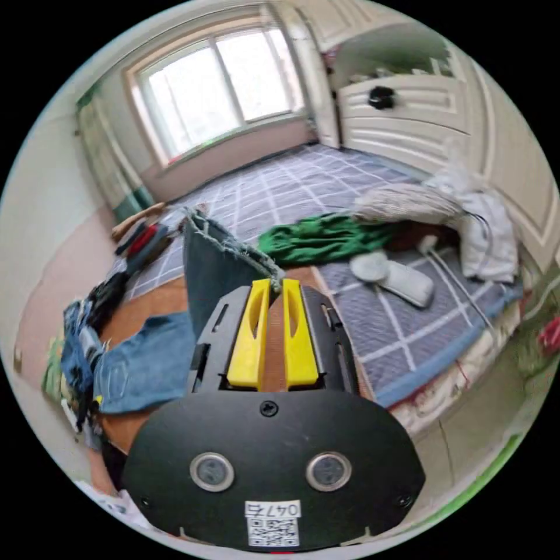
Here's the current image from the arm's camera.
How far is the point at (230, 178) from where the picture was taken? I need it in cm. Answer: 215.5 cm or so.
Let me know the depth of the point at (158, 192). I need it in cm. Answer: Looks like 223.3 cm.
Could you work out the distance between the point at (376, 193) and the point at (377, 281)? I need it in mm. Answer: About 481 mm.
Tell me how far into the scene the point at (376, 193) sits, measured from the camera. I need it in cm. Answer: Its depth is about 68.4 cm.
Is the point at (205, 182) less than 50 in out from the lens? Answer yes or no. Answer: No
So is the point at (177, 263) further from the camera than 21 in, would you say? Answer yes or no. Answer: Yes
